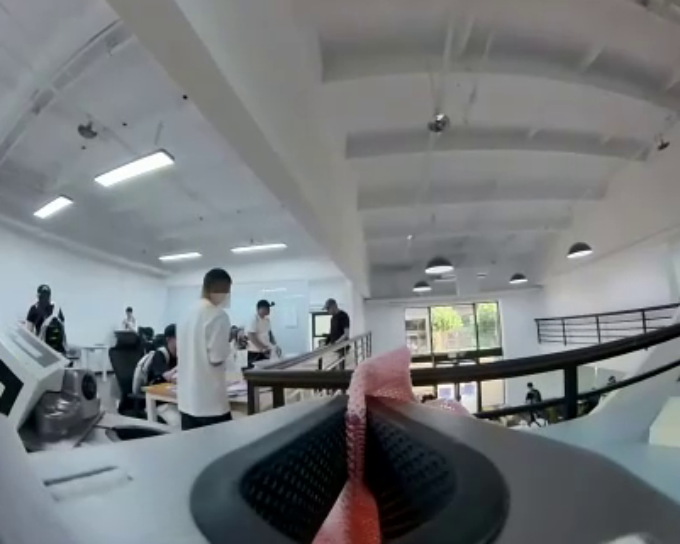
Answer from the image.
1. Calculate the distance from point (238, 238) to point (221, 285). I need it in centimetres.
492.5 cm
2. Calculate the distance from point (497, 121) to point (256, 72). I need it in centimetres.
344.7 cm
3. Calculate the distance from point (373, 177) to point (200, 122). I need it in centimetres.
293.0 cm
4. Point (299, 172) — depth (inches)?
70.9 in
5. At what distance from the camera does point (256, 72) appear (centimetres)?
109.4 cm
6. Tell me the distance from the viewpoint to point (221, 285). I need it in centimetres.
165.8 cm
